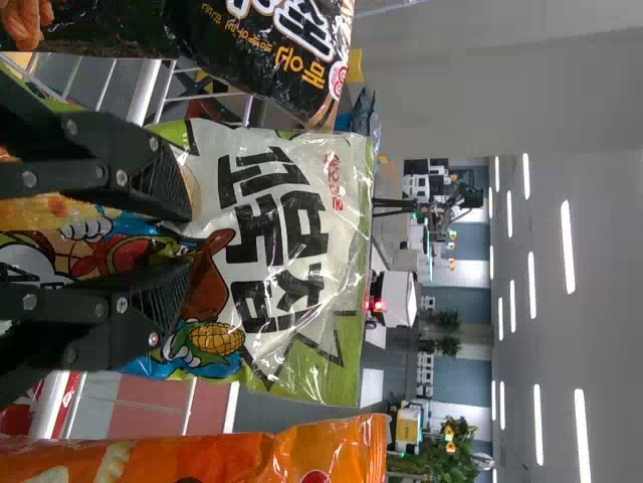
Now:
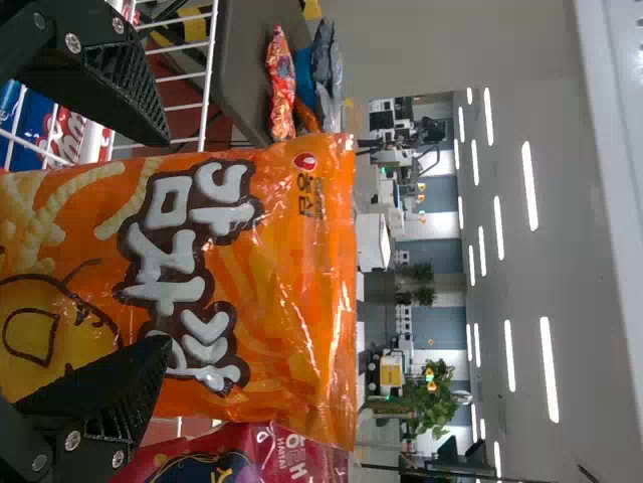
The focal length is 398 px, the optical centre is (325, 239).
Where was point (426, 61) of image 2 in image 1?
[467, 126]
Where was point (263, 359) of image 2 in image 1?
out of view
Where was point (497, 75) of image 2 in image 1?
[541, 144]
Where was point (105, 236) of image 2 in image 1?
out of view
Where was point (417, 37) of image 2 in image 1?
[459, 103]
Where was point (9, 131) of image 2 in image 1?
out of view
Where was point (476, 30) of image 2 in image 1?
[521, 100]
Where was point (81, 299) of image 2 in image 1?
out of view
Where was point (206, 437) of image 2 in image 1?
out of view
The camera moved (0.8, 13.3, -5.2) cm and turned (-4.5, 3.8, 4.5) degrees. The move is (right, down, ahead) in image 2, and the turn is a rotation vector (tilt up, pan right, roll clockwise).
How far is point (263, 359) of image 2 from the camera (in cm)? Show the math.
Same point in image 1: out of view, so can't triangulate
Depth by eye: about 18.6 cm
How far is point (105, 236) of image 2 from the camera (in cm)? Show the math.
Same point in image 1: out of view, so can't triangulate
Depth by eye: about 18.8 cm
